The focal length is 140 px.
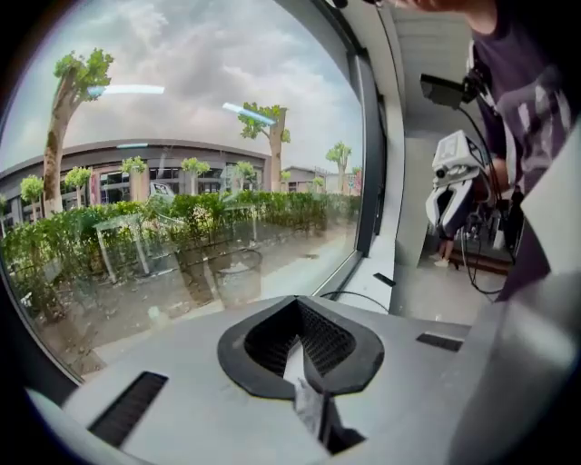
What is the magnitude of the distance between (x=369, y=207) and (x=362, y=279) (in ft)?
1.877

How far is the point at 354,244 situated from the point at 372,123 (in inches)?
40.63

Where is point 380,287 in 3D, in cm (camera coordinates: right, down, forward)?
(52.1, 33.4, 70.3)

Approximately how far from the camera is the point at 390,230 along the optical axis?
1.667 m

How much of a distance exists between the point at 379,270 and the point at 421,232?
3.748 feet

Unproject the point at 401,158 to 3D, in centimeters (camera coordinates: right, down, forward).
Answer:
(142.3, -95.9, 139.9)

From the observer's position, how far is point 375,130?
2.814 ft

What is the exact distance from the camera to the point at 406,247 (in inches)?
57.98

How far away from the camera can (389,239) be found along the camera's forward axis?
1.582 meters

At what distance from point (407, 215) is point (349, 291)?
4.936 feet

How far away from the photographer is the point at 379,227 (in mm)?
1757

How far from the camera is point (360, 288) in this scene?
71.3 cm

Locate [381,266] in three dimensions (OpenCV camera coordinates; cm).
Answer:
(68.2, 27.2, 93.6)

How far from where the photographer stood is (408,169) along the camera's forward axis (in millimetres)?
1401

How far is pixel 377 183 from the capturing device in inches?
37.43

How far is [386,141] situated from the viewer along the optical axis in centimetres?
146.1
